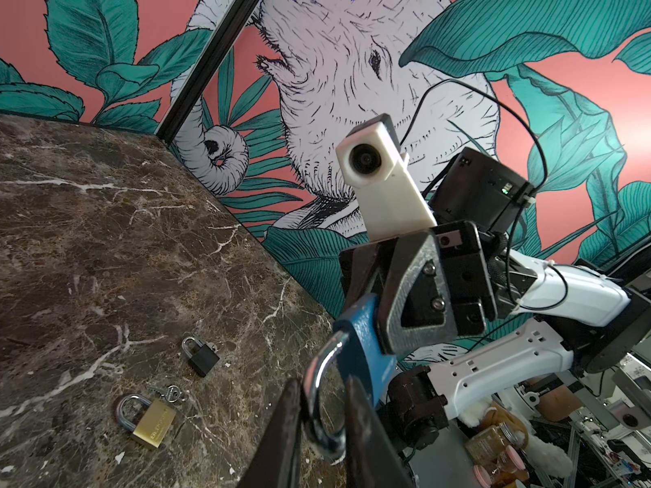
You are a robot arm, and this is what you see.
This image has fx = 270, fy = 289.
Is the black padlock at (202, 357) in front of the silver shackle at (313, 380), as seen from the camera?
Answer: No.
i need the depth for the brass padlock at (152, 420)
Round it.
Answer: Along the camera's viewing axis, the brass padlock at (152, 420) is 27 cm out.
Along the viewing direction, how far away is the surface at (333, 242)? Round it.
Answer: From the viewpoint of this photo, the surface at (333, 242) is 74 cm away.
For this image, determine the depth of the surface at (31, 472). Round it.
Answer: The camera is separated from the surface at (31, 472) by 20 cm.
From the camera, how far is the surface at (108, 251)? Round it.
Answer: The distance from the camera to the surface at (108, 251) is 37 cm.
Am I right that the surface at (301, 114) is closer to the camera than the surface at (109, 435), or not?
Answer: No.
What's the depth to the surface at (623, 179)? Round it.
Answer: The surface at (623, 179) is at a depth of 60 cm.
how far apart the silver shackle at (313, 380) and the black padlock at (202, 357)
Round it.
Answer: Going straight from the silver shackle at (313, 380) to the black padlock at (202, 357) covers 32 cm.
